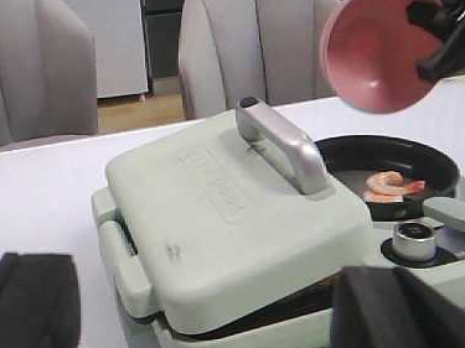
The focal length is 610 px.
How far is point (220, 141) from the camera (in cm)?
57.2
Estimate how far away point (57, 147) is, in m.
0.92
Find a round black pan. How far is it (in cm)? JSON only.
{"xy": [352, 156], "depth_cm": 68.2}
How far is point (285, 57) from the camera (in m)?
1.50
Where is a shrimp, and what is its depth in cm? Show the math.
Pixel: (388, 181)
Endpoints: (367, 183), (424, 183)
Size in the image = 424 - 367 = 57 px
Actual size ≈ 5.5 cm
Depth = focal length · actual size / size in the image = 610 · 5.5 / 57 = 58.9 cm
